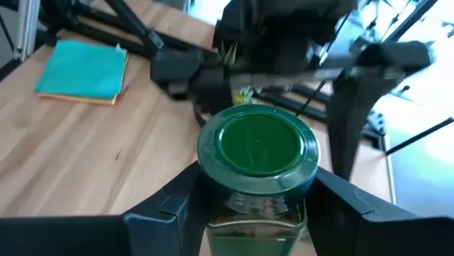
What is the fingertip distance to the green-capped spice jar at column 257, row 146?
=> 3.1 centimetres
